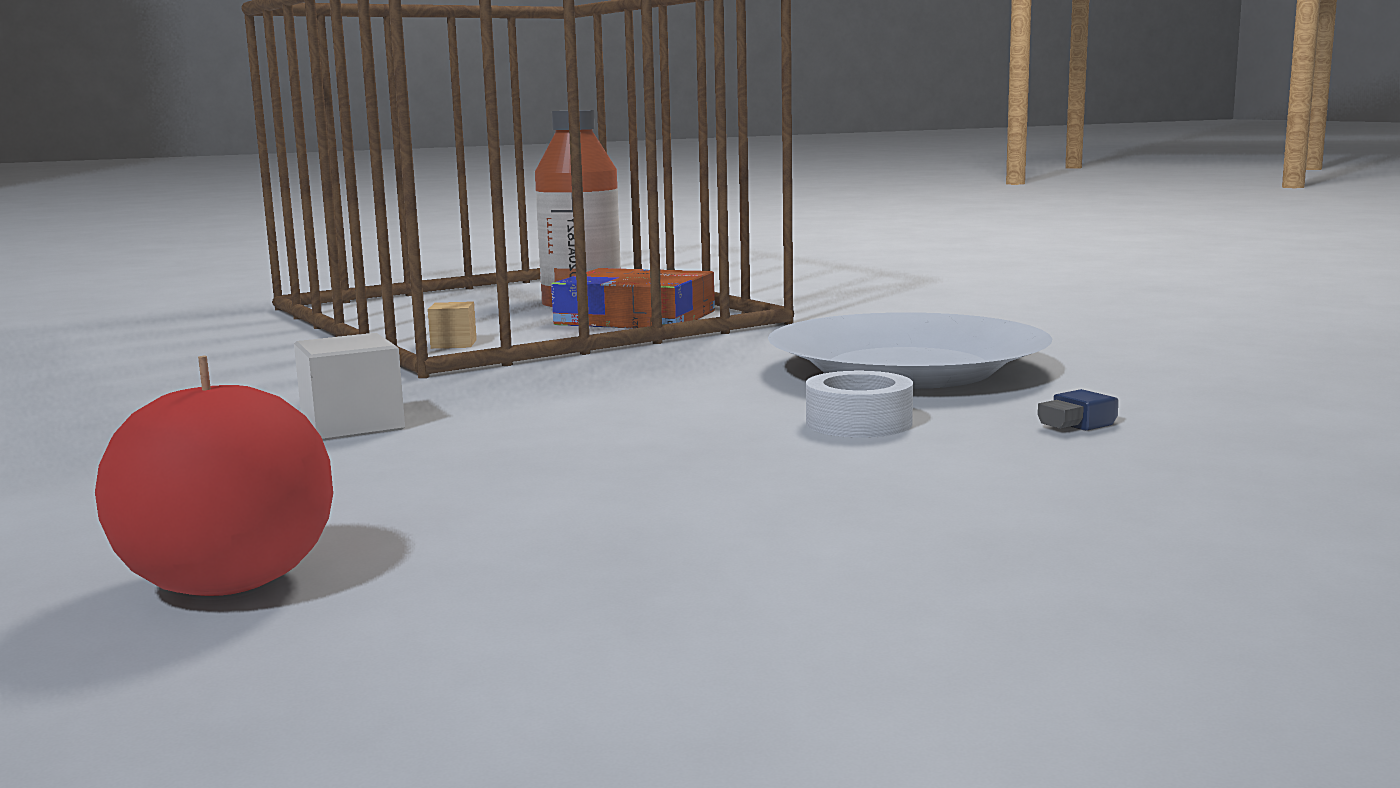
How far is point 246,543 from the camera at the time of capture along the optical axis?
0.365 m

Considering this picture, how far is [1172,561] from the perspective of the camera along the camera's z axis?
397 millimetres

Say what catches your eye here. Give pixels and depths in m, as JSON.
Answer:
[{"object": "box", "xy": [632, 297], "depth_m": 0.807}, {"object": "bottle", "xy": [561, 204], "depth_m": 0.880}]

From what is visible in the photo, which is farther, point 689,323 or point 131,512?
point 689,323

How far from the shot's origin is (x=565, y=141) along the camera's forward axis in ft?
2.893

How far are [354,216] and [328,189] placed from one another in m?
0.050

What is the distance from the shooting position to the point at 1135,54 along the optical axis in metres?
4.489

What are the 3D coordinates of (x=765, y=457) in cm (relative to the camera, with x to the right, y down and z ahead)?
(2.7, 2.6, 52.0)

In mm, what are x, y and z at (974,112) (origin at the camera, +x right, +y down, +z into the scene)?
(946, -970, 4364)

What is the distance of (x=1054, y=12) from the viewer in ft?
14.328

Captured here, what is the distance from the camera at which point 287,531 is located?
0.373m

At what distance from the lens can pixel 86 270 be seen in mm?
1172

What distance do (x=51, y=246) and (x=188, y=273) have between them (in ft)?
1.175

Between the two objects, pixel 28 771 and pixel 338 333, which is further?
pixel 338 333

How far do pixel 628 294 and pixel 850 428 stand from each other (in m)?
0.294

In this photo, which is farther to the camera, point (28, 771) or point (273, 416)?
point (273, 416)

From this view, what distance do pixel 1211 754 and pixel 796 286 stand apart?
2.318 feet

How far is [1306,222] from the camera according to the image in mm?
1307
